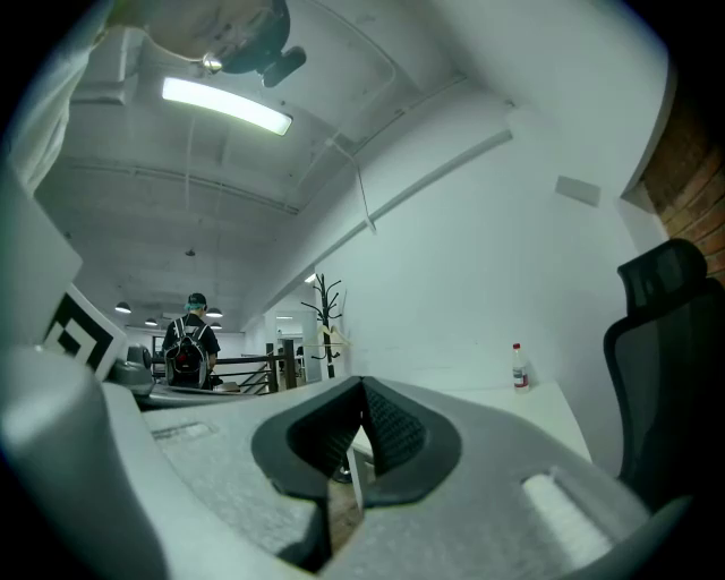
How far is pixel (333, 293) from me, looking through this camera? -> Looks like 189.2 cm.
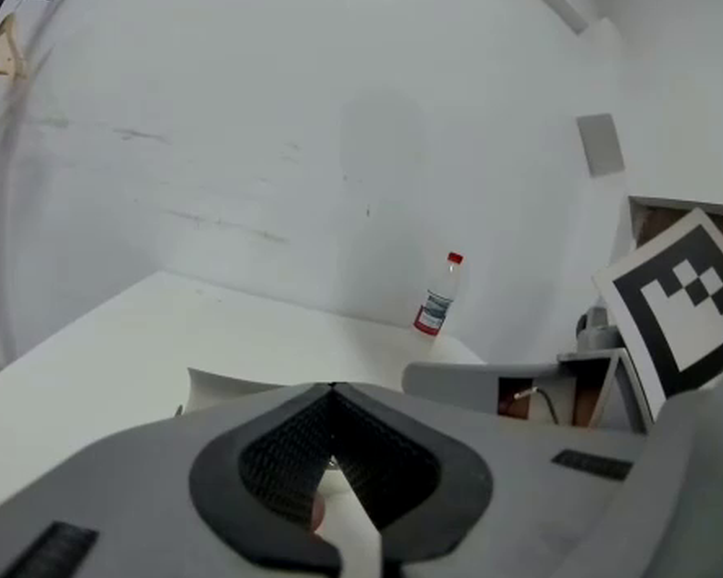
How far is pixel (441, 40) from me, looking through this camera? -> Looks like 46.9 cm.
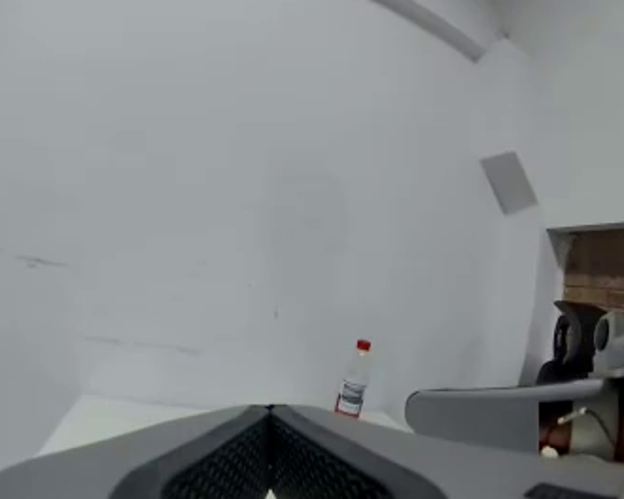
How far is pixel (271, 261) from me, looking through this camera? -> Looks like 70.7 cm.
